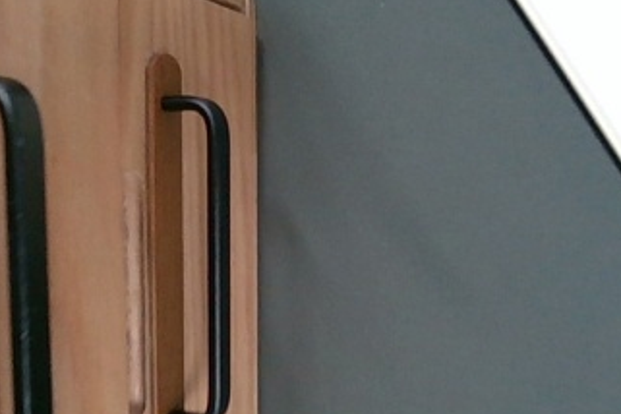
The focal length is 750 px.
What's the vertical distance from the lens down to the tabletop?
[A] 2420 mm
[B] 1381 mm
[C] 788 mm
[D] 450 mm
[D]
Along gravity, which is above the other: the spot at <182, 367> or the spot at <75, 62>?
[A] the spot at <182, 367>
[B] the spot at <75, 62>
[B]
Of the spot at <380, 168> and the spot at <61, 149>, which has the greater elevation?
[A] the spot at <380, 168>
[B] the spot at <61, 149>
[B]
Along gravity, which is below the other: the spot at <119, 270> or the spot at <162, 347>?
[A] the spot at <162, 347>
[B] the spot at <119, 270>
[A]
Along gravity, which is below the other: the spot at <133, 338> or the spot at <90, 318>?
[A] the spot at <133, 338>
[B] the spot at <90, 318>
[A]
